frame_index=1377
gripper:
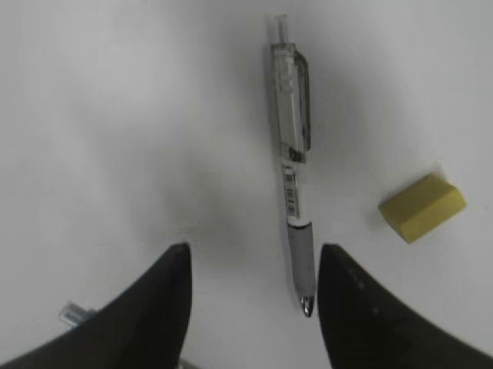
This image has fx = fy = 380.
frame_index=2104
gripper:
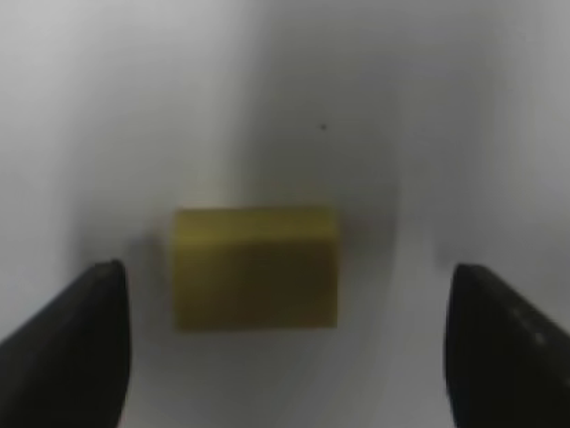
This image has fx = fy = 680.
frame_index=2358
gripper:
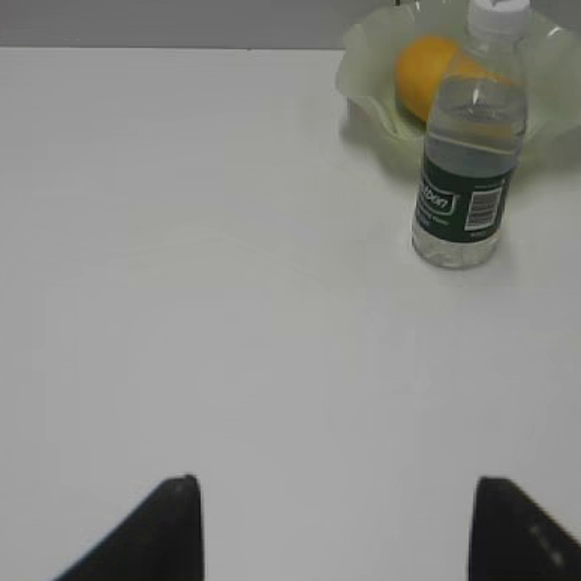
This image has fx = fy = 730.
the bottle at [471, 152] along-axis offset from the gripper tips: 34 centimeters
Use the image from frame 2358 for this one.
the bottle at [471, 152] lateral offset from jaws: 8 centimeters to the right
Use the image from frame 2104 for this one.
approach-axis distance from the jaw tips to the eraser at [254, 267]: 1 centimeter
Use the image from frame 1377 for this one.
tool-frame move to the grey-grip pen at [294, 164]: 2 centimeters to the right, then 2 centimeters up, then 7 centimeters forward
